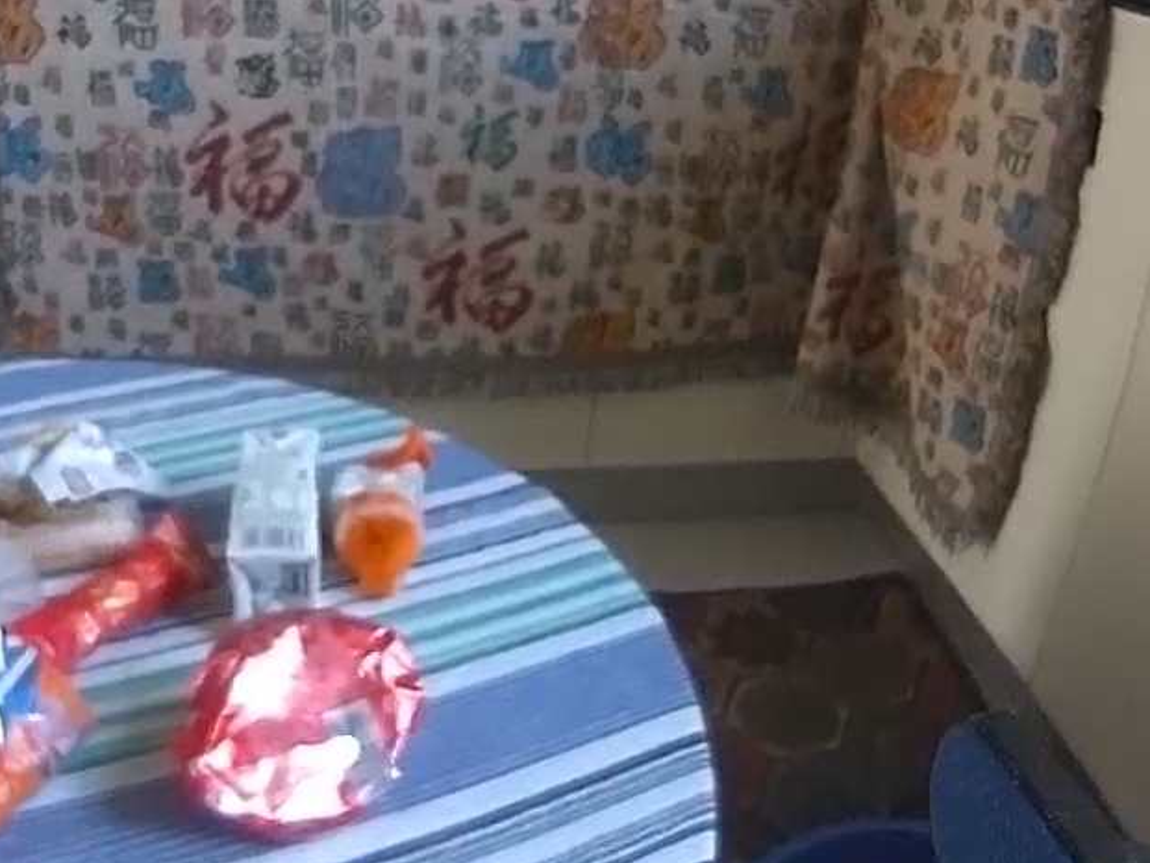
**Suppose the snack wrapper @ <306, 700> gets flicked horizontally so it leaves the picture as soon as possible. Does it go left or right?**
Left

**Does the snack wrapper need a smaller clear spot on the shelf than the patterned cloth @ <986, 15> before the robot sets it down?**
Yes

